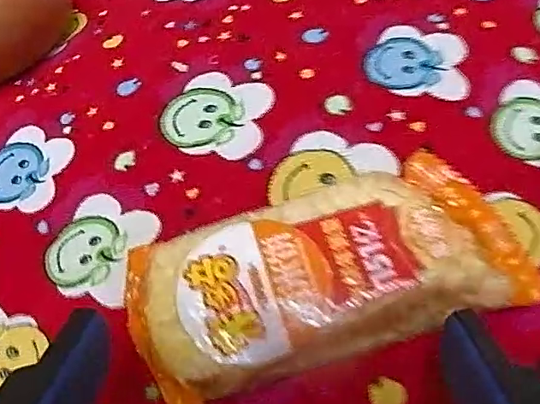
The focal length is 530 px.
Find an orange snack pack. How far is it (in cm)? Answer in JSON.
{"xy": [351, 268], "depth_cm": 11.9}
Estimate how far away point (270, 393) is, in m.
0.124
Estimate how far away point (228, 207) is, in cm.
15.6
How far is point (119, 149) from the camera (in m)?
0.175
